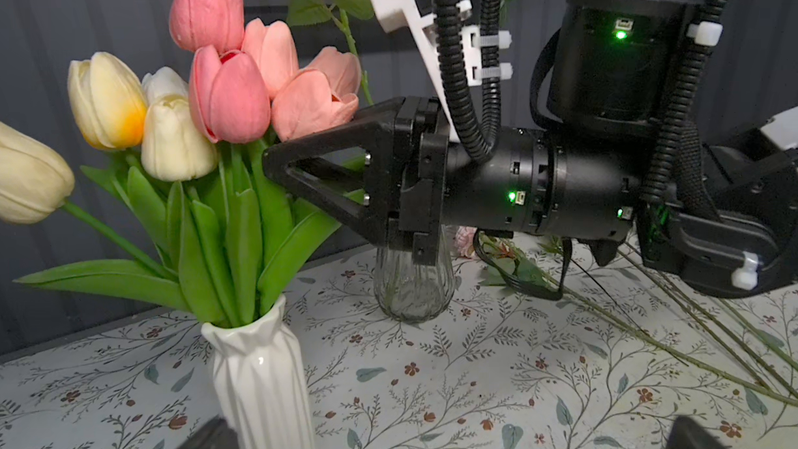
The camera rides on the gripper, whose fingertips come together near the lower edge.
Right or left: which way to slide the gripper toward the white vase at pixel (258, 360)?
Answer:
Left
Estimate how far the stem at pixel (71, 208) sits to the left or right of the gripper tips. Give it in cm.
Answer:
Left by 17.9 centimetres
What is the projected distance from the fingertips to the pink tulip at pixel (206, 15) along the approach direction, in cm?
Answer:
17.3 centimetres
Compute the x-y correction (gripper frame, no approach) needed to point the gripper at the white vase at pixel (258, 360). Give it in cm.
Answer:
Left by 12.1 centimetres / down by 13.0 centimetres
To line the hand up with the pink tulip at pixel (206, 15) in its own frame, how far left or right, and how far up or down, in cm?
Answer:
Left by 12.2 centimetres / up by 6.2 centimetres
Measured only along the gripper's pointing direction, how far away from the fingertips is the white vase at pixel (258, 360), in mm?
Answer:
143 millimetres
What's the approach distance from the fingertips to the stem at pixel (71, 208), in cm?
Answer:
12.0 centimetres
